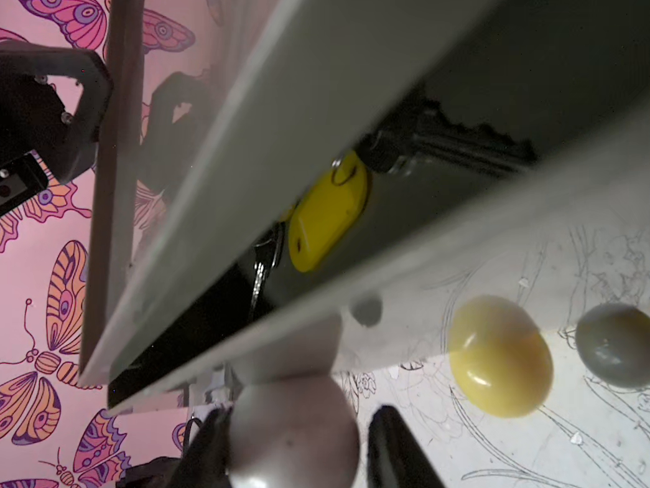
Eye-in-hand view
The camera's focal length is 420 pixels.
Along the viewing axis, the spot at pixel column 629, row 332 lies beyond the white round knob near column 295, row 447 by 8.6 centimeters.
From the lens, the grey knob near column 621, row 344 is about 16.8 centimeters away.
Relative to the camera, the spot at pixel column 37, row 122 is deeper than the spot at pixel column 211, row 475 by 9.3 centimeters.
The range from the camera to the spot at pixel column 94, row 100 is 16.2 centimeters.
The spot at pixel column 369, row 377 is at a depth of 35.9 centimeters.
